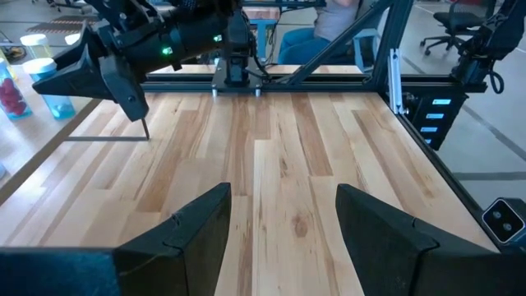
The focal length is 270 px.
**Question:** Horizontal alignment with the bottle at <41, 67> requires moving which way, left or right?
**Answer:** left

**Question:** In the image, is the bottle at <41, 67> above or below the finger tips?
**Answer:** above

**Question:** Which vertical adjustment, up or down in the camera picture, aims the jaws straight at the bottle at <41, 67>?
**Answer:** up

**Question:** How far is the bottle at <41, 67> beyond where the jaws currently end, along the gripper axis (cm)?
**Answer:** 18.3

